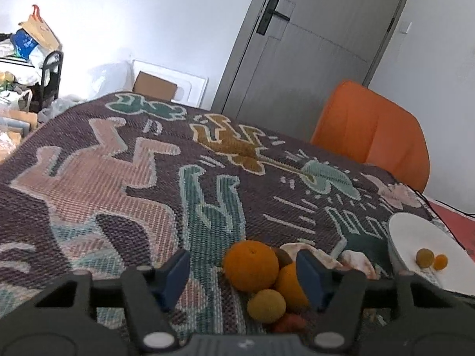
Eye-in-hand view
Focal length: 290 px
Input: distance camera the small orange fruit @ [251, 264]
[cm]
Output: Around 20.5 cm.
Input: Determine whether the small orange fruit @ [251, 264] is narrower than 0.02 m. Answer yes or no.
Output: No.
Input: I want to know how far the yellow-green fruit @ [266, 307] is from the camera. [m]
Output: Around 0.188 m.
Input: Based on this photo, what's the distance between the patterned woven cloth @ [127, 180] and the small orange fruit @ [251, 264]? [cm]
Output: Around 15.3 cm.
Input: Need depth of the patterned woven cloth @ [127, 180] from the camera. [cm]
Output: Around 27.4 cm.
